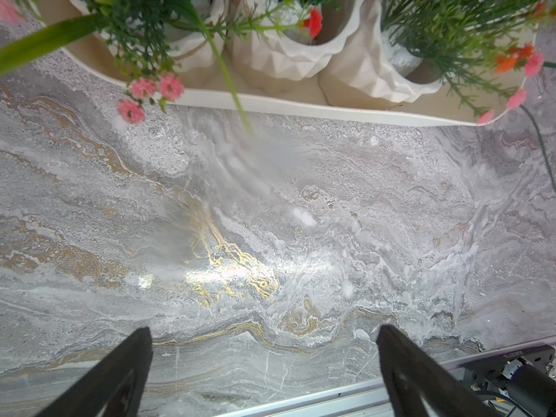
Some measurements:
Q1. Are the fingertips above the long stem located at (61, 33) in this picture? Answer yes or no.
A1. no

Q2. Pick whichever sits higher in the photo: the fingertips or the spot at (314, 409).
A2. the fingertips

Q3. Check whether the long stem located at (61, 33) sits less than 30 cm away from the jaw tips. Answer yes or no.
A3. yes

